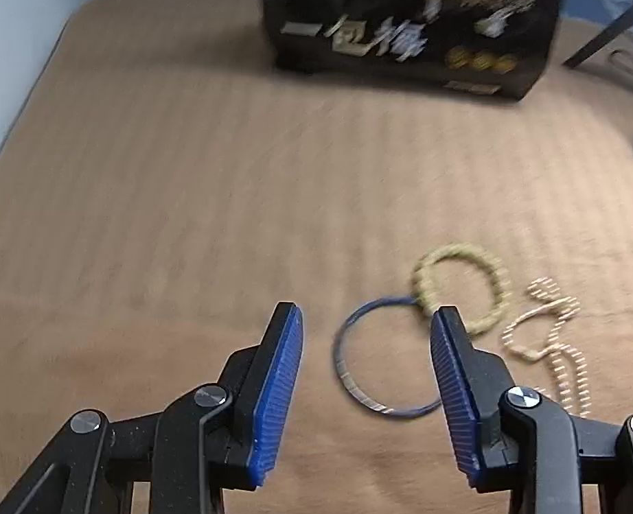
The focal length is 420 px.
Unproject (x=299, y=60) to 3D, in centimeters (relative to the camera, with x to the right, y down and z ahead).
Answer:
(-1.7, -16.5, 32.9)

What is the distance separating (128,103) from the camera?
32.0cm

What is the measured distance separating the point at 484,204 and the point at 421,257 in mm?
65

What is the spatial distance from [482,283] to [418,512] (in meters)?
0.142

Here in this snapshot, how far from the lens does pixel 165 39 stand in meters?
0.362

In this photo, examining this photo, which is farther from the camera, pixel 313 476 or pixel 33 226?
pixel 33 226

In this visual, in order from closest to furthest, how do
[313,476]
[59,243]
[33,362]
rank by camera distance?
[313,476] → [33,362] → [59,243]

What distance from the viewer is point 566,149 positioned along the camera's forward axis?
0.981 ft

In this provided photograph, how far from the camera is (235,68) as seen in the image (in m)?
0.340

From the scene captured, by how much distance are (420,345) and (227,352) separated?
0.108m

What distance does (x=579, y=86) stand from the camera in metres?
0.342

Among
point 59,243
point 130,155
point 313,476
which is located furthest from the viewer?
point 130,155

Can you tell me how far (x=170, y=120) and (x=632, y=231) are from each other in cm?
37.7

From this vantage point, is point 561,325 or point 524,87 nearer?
point 561,325

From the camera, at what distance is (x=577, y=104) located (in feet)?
1.078

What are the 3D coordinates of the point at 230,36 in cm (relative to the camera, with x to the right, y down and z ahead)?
(-8.8, -21.0, 36.3)

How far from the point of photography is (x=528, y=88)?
1.020 feet

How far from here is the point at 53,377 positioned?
217 mm

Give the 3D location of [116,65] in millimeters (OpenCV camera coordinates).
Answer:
(-199, -177, 346)

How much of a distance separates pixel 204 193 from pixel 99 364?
0.132m

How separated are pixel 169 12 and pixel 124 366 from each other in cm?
36.6

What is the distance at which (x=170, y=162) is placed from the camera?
291mm
